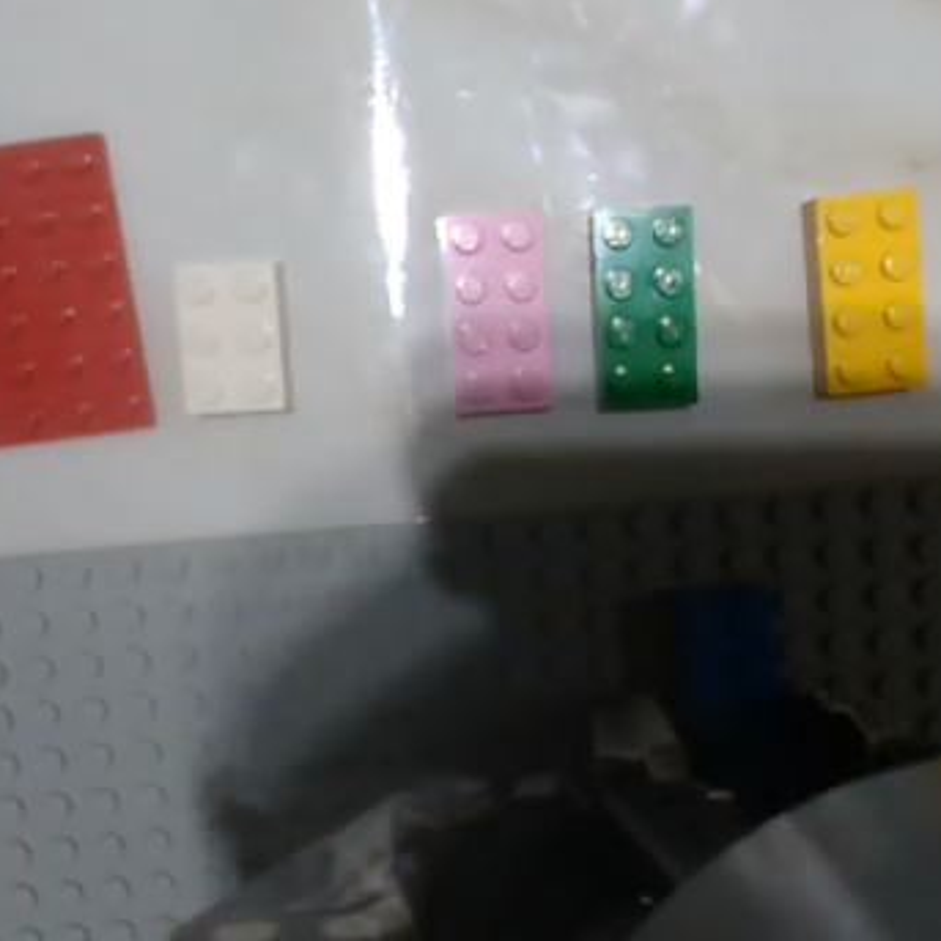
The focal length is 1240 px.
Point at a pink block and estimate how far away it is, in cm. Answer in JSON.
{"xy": [489, 242], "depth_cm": 19.7}
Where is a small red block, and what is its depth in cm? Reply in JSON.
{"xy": [15, 201], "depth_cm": 19.8}
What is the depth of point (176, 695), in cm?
20.9
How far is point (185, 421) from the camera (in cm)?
20.5
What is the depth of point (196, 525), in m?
0.207
